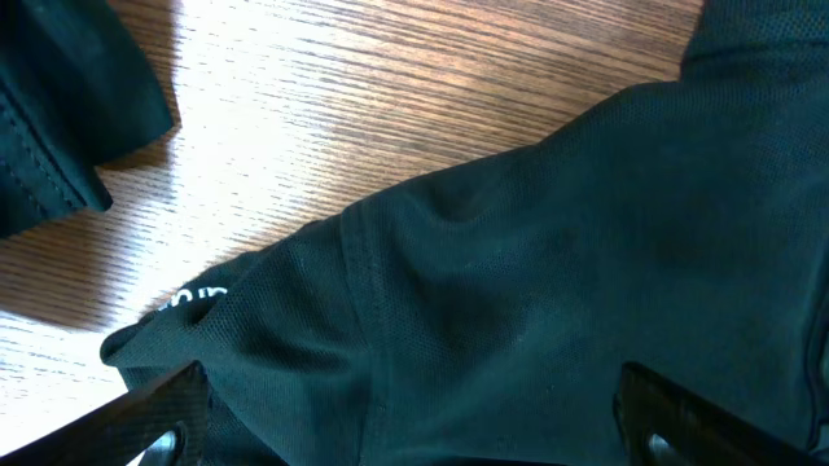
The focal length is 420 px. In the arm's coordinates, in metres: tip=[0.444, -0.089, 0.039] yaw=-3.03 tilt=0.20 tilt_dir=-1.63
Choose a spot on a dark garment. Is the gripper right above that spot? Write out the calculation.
Dark garment: pixel (419, 338)
Going straight down, the gripper lands at: (408, 323)
Gap right in the image ≈ 0.003 m
Gap up in the image ≈ -0.005 m
Image right, in the arm's axes = (cos(yaw), sin(yaw)) = (cos(-3.03), sin(-3.03)) = (-0.994, -0.111)
Image up, in the arm's axes = (-sin(yaw), cos(yaw)) = (0.111, -0.994)
Move = gap right * image right + gap up * image up = 0.003 * (-0.994, -0.111) + (-0.005) * (0.111, -0.994) = (-0.004, 0.005) m
Target = tip + move = (0.444, -0.089) + (-0.004, 0.005) = (0.440, -0.084) m
Length of the move = sqrt((-0.004)^2 + 0.005^2) = 0.006 m
Lined up (within 0.02 m)? 0.006 < 0.02, so yes
